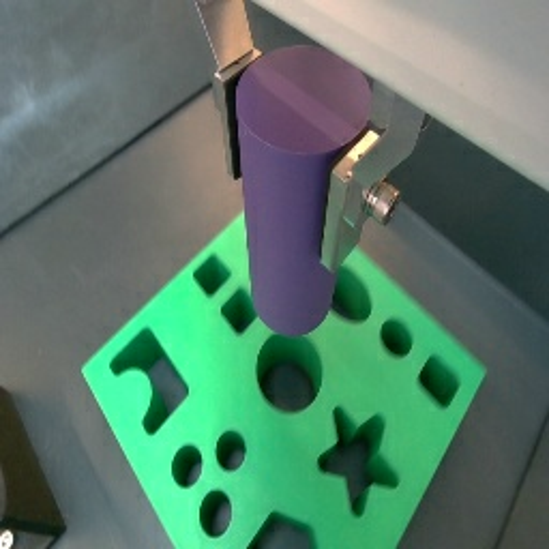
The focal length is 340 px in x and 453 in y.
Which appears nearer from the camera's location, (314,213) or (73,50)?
(314,213)

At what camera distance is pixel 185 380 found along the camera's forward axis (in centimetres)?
26.2

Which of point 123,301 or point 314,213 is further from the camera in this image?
point 123,301

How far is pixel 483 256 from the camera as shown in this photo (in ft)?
1.15

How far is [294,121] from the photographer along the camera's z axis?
11.8 cm

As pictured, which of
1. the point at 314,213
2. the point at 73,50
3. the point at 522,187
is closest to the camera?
the point at 314,213

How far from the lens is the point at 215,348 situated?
10.73 inches

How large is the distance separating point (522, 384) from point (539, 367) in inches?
0.98

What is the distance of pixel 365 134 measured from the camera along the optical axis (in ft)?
0.39

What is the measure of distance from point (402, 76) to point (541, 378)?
343 mm

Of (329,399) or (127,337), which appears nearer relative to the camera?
(329,399)

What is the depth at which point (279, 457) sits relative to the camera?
236mm

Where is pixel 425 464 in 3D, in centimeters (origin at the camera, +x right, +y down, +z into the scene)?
(11.1, 10.1, 23.4)

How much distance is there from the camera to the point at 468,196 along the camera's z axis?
1.105 ft

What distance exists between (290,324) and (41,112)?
0.39m

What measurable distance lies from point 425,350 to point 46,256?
1.297 feet

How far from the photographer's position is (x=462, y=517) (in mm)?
262

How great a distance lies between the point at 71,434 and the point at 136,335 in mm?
92

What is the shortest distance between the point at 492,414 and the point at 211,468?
24.8cm

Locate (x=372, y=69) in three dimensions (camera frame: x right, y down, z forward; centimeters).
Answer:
(2.4, -3.6, 7.8)

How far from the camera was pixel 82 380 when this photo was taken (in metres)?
0.31

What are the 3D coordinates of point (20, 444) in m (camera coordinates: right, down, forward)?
(-0.203, 0.105, 0.271)

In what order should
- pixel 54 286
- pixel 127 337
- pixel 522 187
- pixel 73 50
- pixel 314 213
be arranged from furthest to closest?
pixel 73 50, pixel 54 286, pixel 522 187, pixel 127 337, pixel 314 213
